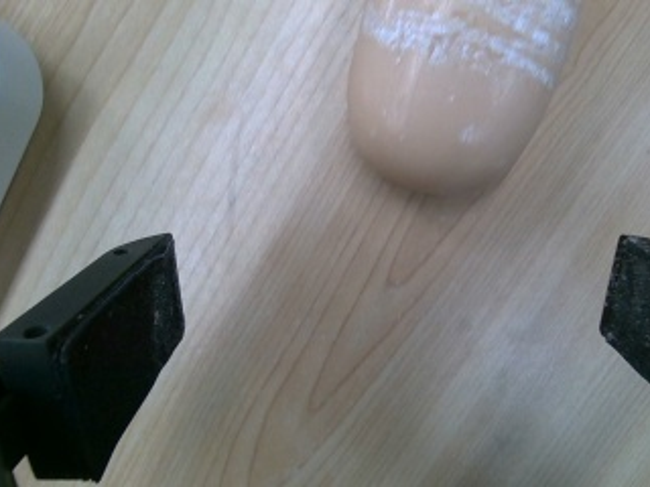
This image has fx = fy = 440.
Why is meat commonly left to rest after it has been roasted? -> Resting allows the juices to redistribute, so that the meat stays moist when it is carved.
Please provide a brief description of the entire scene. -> The photo looks down at a pale surface with a visible wood grain. A smooth, beige object with a rounded end and whitish marks extends in from the top, and part of a grey object with a rounded corner is visible at the left edge. Two black gripper jaws appear at the lower left and the right edge.
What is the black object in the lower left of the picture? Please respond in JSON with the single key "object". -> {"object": "gripper jaw"}
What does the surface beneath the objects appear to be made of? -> The surface appears to be made of wood or a wood-grain laminate.
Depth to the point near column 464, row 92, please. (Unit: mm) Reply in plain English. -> The range from the camera to the point near column 464, row 92 is 112 mm.
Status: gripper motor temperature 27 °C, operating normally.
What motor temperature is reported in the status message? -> 27 °C
